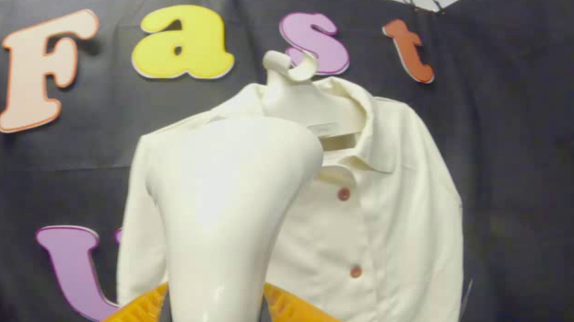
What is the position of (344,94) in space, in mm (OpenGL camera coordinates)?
(77, 97, -378)

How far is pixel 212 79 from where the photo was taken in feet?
2.08

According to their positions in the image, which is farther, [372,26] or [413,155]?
[372,26]

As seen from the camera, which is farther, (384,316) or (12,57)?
(12,57)

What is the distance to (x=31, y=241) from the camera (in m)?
0.43

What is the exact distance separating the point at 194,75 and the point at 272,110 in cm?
37.9

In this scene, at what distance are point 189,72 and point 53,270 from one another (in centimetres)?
58.4

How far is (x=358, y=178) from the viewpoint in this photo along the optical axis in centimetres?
32.1

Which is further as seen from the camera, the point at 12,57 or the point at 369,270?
the point at 12,57

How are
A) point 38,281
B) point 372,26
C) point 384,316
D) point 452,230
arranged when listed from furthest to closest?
point 372,26 > point 38,281 > point 452,230 > point 384,316

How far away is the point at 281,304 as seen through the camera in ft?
0.37

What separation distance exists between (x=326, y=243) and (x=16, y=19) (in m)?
0.90

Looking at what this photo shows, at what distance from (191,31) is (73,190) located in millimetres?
498

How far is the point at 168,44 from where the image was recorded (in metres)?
0.61

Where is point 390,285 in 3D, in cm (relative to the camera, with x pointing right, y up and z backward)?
(12.3, -15.6, -29.8)

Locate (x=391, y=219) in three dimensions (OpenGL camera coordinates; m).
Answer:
(0.120, -0.074, -0.321)

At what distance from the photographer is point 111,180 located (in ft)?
1.72

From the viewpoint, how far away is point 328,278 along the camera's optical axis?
276 mm

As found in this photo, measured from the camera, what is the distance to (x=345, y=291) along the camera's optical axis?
0.901ft

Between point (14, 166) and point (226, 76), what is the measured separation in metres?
0.53

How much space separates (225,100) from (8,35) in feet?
1.98

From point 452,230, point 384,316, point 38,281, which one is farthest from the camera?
point 38,281

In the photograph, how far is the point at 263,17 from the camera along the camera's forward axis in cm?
72.8
